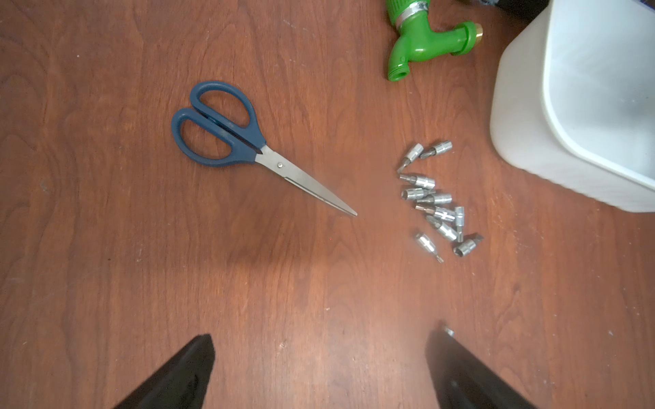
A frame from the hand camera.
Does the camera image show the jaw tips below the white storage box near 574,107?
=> yes
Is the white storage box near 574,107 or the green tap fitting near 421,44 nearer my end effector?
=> the green tap fitting
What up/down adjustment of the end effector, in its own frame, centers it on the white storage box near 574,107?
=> 6.8 cm up
